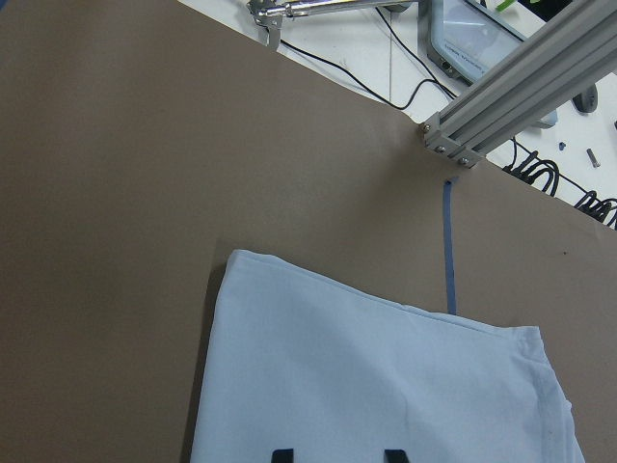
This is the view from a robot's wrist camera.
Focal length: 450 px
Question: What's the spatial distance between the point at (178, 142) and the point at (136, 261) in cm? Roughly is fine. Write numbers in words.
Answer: Ten centimetres

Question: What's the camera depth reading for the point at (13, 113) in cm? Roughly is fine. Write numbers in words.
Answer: Twenty-seven centimetres

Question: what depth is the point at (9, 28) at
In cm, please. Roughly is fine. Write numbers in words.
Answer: Twenty-nine centimetres

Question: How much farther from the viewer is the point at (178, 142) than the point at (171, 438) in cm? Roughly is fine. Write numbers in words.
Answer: Eight centimetres

